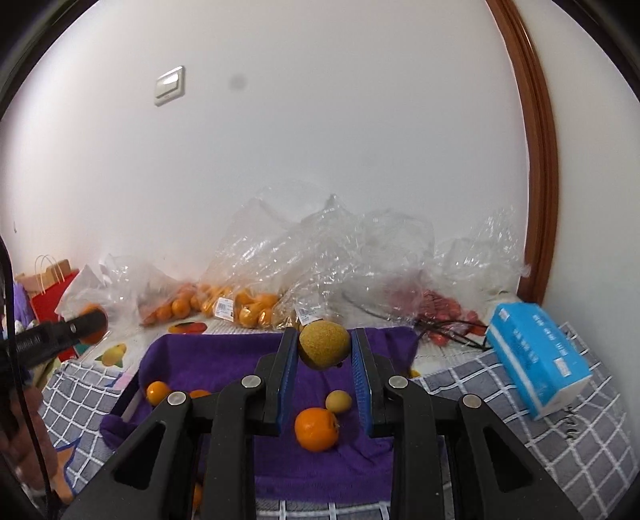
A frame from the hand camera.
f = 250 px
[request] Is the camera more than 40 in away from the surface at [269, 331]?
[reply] no
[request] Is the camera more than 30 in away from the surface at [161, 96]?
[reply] no
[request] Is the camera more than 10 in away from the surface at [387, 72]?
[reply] yes
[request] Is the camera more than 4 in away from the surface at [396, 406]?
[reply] no
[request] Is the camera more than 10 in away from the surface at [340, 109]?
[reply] yes
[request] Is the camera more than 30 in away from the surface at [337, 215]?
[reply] no
